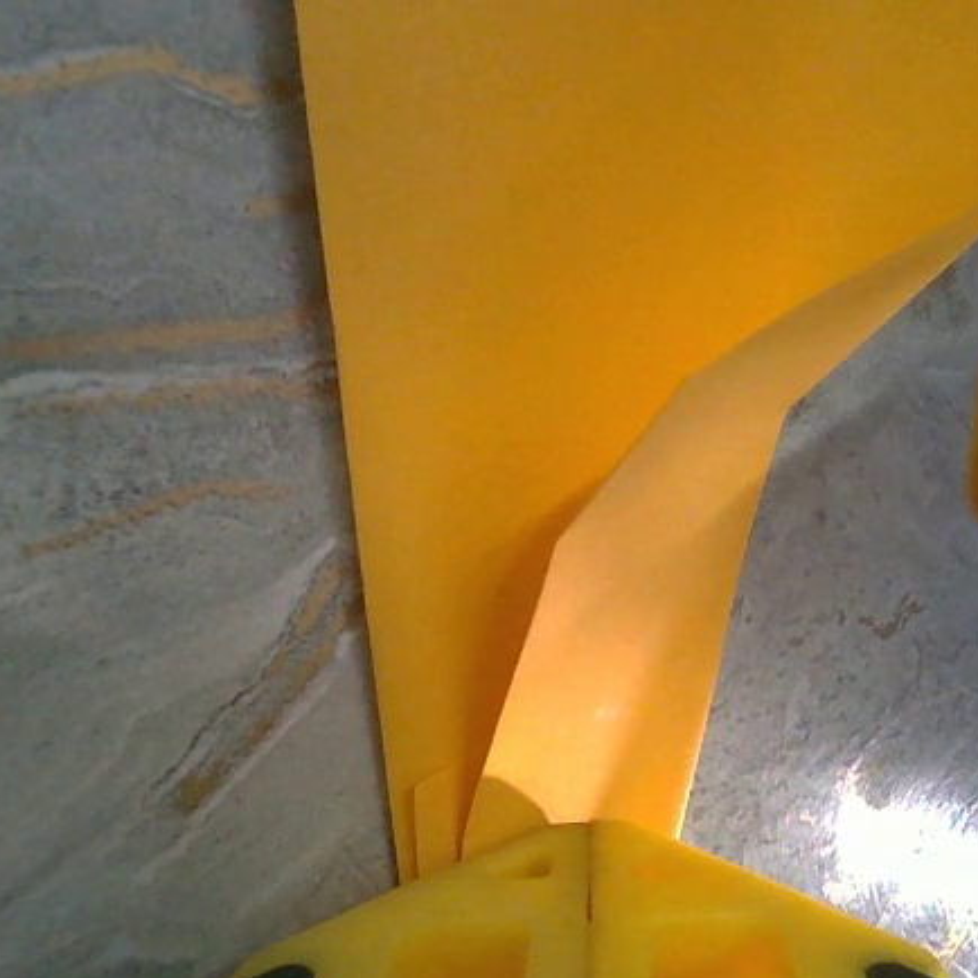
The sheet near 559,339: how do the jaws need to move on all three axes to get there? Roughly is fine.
0 centimeters left; 5 centimeters up; 1 centimeter forward

